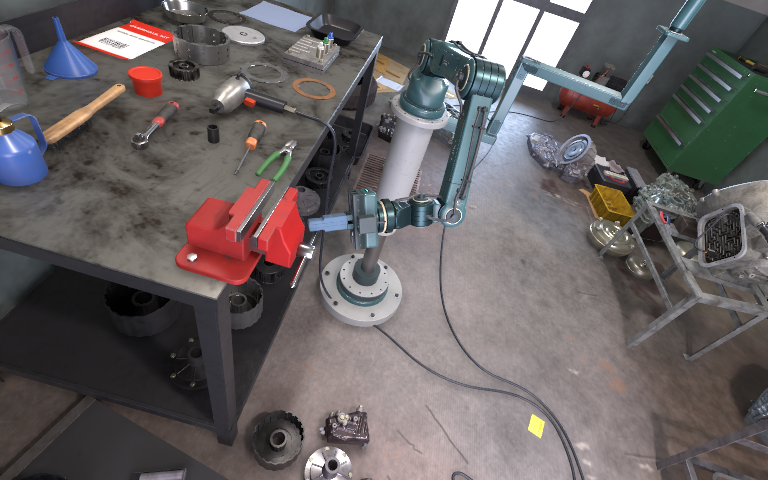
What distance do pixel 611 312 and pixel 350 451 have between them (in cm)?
159.6

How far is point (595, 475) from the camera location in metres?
1.437

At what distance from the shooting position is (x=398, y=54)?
403.7cm

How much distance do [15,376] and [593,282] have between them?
258.9cm

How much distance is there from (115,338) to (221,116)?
780 mm

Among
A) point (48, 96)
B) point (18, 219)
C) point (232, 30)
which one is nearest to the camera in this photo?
point (18, 219)

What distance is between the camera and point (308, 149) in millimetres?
1016

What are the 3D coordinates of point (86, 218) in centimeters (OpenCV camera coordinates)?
(-54.1, -3.9, 69.6)

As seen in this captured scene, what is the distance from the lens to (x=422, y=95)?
3.472ft

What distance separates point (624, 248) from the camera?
2.365 metres

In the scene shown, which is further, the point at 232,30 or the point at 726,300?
the point at 726,300

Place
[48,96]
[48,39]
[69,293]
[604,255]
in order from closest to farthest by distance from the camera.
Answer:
[48,96]
[48,39]
[69,293]
[604,255]

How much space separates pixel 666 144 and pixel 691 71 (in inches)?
38.87

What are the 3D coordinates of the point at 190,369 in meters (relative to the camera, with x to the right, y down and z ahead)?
(-0.587, 0.393, 1.160)

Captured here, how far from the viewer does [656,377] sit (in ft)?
6.038

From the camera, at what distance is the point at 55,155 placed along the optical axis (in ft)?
2.570

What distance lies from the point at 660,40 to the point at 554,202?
192.2 cm

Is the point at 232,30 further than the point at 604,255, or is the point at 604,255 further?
the point at 604,255

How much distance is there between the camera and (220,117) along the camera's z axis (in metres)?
1.019

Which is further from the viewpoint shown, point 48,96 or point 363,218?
point 48,96

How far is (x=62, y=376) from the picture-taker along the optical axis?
43.12 inches

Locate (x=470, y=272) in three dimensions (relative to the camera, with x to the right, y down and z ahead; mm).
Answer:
(458, 172, 2028)

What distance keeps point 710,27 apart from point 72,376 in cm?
512.5
